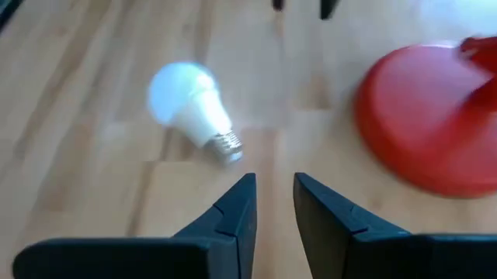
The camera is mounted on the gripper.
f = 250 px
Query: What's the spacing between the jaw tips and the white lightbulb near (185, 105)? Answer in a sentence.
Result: The white lightbulb near (185, 105) is located 11.6 centimetres from the end effector's fingertips.
